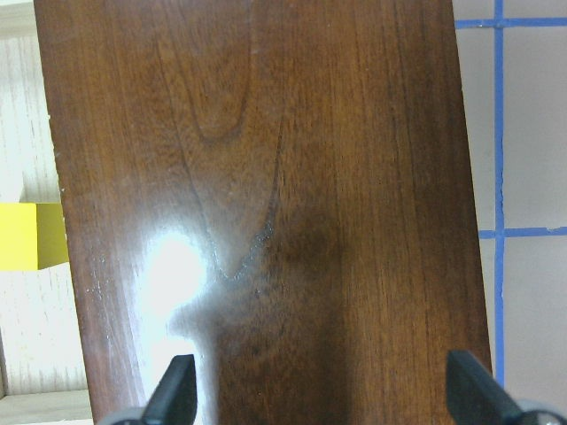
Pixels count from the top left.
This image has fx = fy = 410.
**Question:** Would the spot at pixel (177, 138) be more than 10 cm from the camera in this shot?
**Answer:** yes

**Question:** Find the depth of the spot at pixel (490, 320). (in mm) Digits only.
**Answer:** 488

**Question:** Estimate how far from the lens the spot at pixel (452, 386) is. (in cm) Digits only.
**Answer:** 14.1

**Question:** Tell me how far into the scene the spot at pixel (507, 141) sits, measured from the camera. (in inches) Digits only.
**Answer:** 18.8

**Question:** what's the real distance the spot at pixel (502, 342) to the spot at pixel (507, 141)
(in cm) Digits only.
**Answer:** 23.8

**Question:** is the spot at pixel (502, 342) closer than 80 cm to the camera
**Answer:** yes

